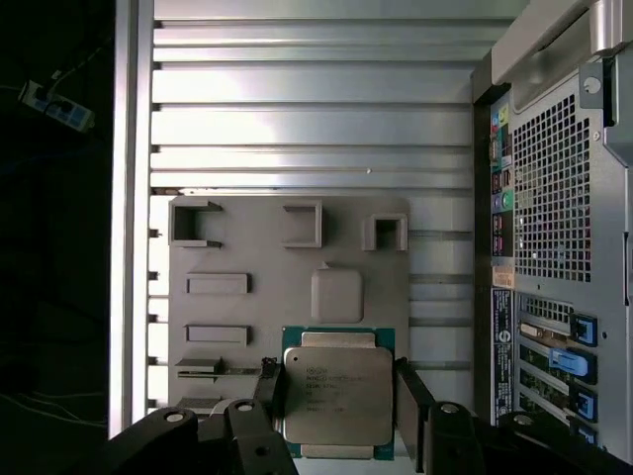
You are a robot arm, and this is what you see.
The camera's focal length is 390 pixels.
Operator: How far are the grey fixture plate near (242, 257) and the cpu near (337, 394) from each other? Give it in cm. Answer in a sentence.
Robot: The distance from the grey fixture plate near (242, 257) to the cpu near (337, 394) is 22.5 cm.
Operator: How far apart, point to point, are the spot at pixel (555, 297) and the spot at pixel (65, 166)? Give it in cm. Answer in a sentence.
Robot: From the spot at pixel (555, 297) to the spot at pixel (65, 166) it is 136.3 cm.
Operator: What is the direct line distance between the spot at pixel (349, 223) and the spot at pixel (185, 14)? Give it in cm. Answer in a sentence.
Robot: The 3D distance between the spot at pixel (349, 223) and the spot at pixel (185, 14) comes to 25.3 cm.
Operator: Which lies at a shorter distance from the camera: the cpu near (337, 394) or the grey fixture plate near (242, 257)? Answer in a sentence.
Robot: Checking the cpu near (337, 394) against the grey fixture plate near (242, 257), the one with less depth is the cpu.
